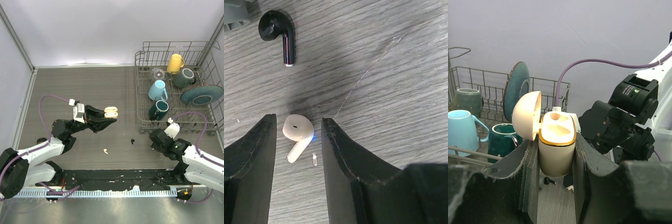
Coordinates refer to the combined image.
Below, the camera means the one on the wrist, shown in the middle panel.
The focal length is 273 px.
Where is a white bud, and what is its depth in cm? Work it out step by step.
Position in the image: (297, 130)
Edge pixels: (295, 114), (302, 152)
Span in the image = sqrt((302 - 295)^2 + (152 - 114)^2) = 39 px
True span: about 2.3 cm
Distance = focal length * true span / span in the image = 273 * 2.3 / 39 = 16.1 cm
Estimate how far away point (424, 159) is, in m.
0.153
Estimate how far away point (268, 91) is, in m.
0.166
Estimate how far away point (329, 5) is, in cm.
14.7
